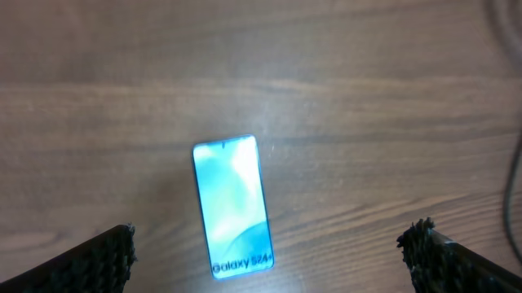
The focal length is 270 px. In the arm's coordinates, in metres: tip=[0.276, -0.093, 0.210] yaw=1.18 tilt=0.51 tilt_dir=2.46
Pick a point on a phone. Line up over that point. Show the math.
Phone: pixel (227, 168)
Where the gripper would land: (231, 182)
Gap right in the picture ≈ -0.006 m
Gap up in the picture ≈ 0.017 m
Picture right, in the arm's axes = (cos(yaw), sin(yaw)) = (cos(1.18), sin(1.18)) = (0.381, 0.925)
Picture up, in the arm's axes = (-sin(yaw), cos(yaw)) = (-0.925, 0.381)
Move = gap right × picture right + gap up × picture up = -0.006 × (0.381, 0.925) + 0.017 × (-0.925, 0.381) = (-0.018, 0.001) m
Goal = tip + move = (0.276, -0.093) + (-0.018, 0.001) = (0.258, -0.092) m
Distance to move = √((-0.018)² + 0.001²) = 0.018 m
Lined up to begin with (within 0.02 m)? 0.018 < 0.02, so yes
